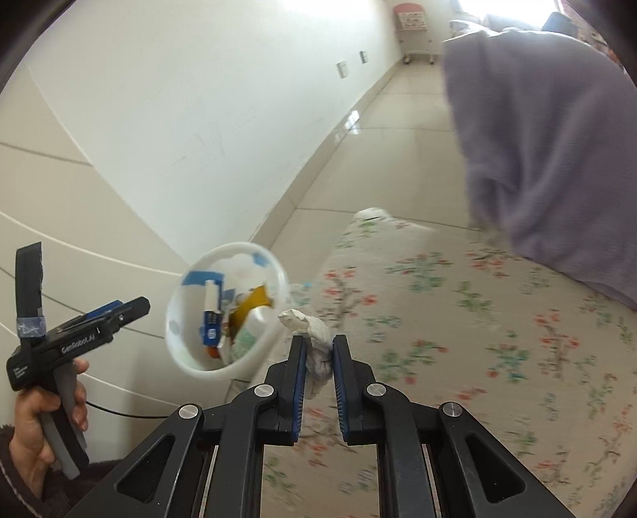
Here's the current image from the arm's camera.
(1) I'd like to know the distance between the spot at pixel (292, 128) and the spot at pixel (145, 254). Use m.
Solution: Somewhere around 0.642 meters.
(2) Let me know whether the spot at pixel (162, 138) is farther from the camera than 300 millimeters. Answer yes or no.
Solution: Yes.
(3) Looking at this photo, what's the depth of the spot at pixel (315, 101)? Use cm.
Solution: Approximately 84.3 centimeters.
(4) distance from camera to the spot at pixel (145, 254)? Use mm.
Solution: About 338 millimeters from the camera.
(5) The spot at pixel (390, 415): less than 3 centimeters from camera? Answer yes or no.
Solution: No.
